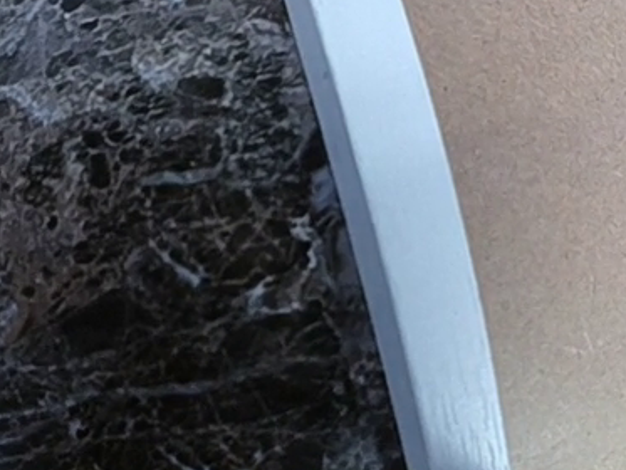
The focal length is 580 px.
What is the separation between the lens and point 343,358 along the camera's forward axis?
0.103 m

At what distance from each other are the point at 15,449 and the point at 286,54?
8.6cm

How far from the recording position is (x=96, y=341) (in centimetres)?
9.3

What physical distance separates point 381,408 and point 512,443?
0.030 m

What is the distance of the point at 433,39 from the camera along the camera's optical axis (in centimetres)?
10.1

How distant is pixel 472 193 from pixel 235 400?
2.23 inches

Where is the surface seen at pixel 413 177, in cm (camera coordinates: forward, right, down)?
(9.4, 1.7, -1.0)

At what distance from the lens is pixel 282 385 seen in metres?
0.100

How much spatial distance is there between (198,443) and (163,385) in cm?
1.3

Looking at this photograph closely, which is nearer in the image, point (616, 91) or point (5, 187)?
point (5, 187)

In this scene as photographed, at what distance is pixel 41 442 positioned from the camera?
0.297ft

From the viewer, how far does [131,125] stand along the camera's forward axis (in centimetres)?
9.3

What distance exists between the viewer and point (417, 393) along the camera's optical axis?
9.5 centimetres

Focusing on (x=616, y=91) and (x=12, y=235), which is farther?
(x=616, y=91)

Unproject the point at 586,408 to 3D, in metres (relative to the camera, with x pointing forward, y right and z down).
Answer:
(0.110, 0.059, 0.037)

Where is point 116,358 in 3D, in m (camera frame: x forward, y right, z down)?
(0.094, -0.034, 0.021)

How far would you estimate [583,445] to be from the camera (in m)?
0.110

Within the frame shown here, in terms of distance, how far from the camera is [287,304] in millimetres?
100

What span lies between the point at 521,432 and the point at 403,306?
0.042m

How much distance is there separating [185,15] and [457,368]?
77 millimetres
